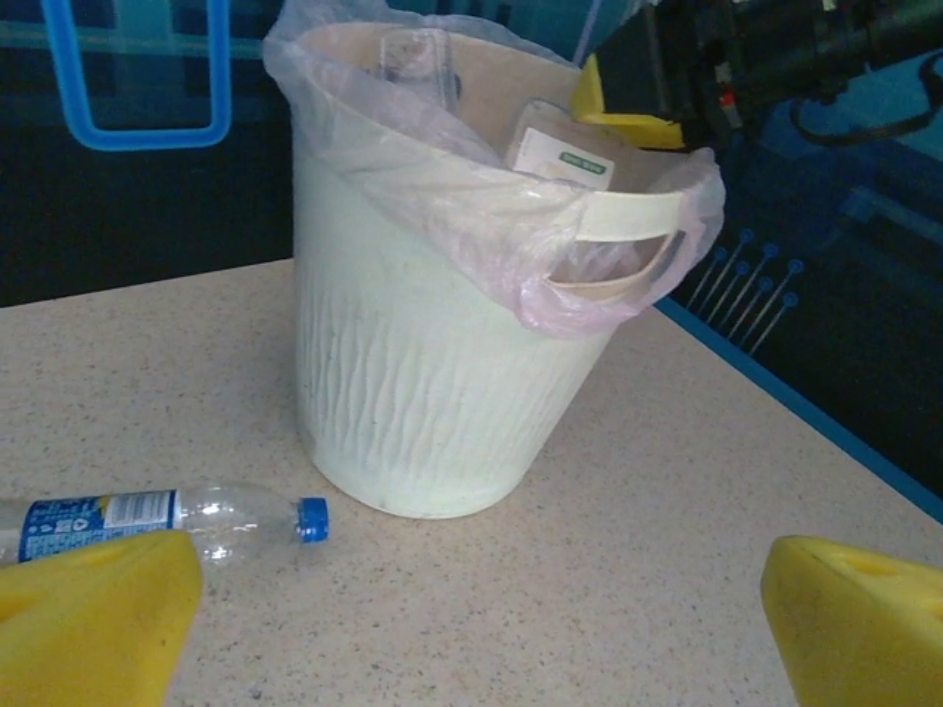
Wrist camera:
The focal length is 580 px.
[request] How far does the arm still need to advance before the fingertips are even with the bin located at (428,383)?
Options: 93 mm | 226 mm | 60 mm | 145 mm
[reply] 226 mm
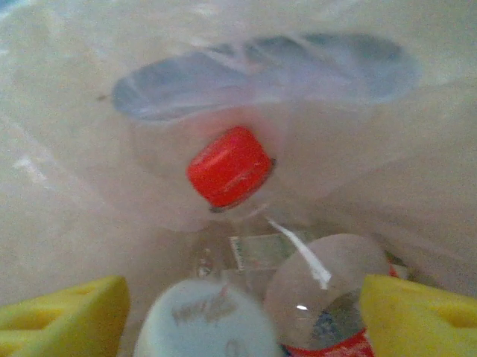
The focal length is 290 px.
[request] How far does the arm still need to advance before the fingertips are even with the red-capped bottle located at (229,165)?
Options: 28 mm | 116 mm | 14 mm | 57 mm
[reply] 28 mm
